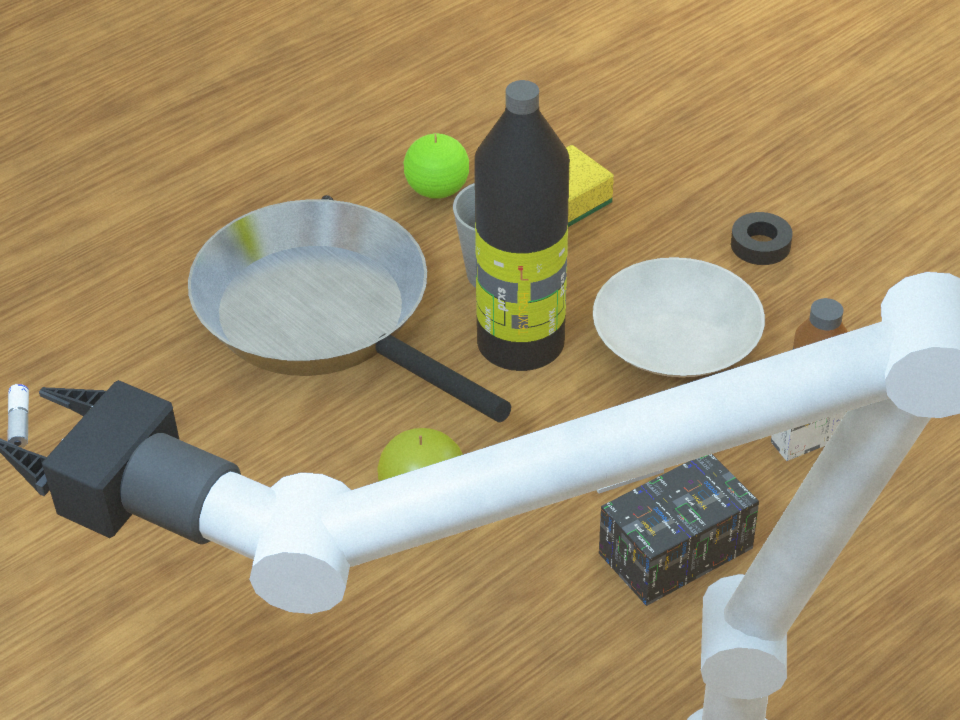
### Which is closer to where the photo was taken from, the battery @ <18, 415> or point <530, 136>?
the battery @ <18, 415>

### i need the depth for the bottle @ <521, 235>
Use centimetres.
~186 centimeters

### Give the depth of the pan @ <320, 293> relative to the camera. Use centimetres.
~207 centimeters

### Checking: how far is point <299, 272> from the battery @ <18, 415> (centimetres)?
~68 centimeters

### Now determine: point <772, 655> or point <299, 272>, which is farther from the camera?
point <299, 272>

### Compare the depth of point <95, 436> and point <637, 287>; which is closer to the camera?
point <95, 436>

